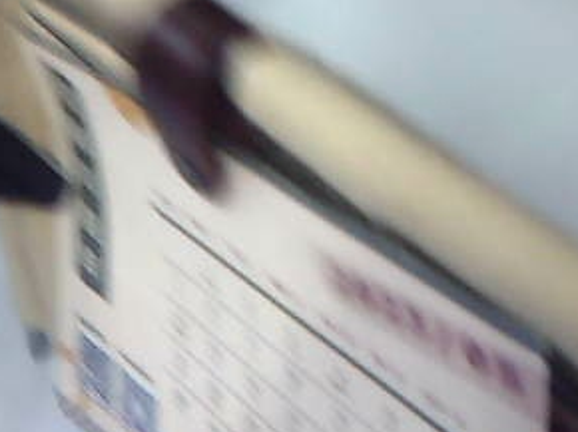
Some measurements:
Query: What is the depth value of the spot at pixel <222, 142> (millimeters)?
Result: 157 millimeters.
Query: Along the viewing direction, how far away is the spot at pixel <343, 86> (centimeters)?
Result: 13.6 centimeters.
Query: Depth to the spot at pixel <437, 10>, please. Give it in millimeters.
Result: 333 millimeters.
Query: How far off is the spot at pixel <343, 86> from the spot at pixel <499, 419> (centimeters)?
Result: 5.5 centimeters.
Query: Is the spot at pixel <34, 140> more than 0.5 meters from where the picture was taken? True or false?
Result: False.
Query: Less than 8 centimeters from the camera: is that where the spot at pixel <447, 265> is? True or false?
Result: False.
